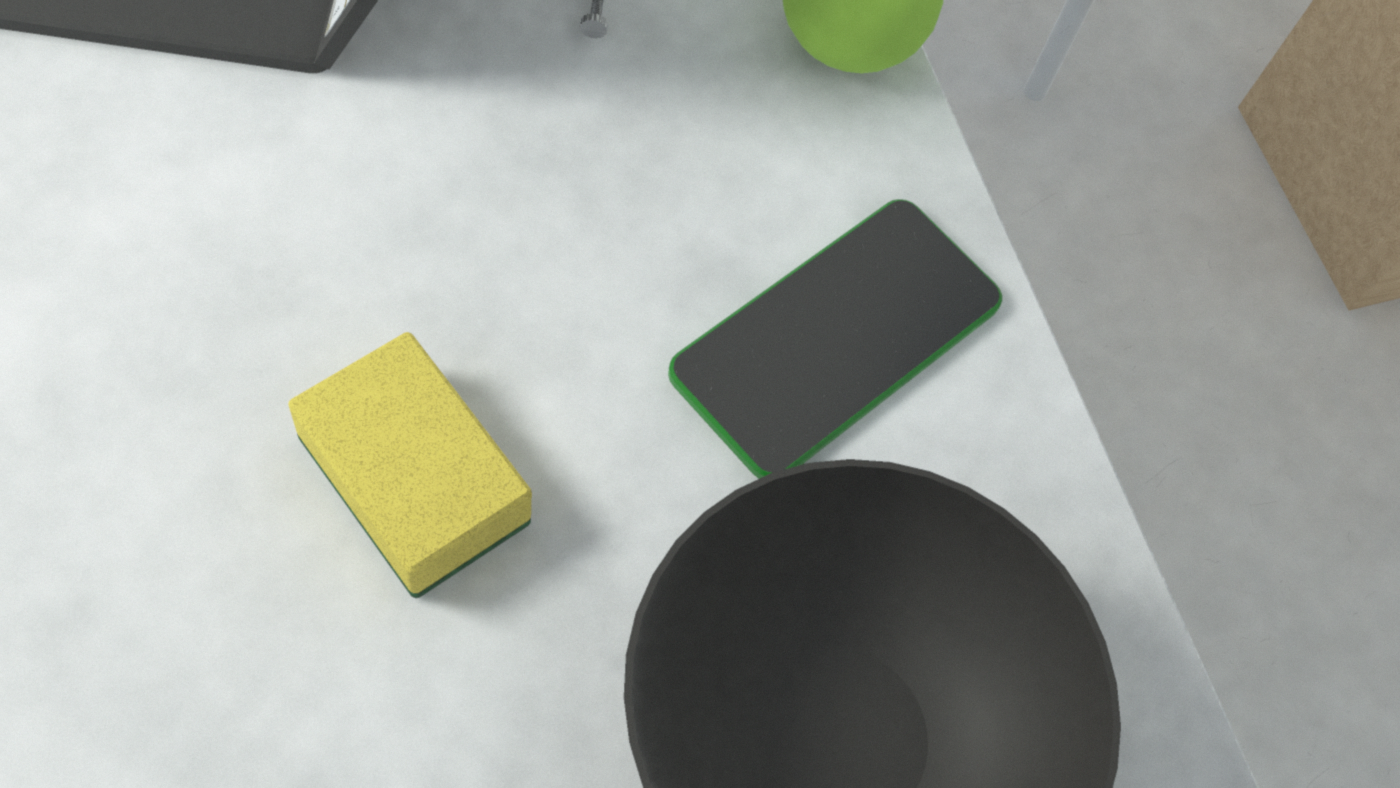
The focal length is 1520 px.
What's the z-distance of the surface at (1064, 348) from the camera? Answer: roughly 1694 mm
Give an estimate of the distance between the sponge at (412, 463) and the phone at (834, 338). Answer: roughly 206 mm
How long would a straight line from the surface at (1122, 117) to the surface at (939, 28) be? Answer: roughly 247 mm
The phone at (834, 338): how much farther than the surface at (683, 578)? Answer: roughly 105 mm
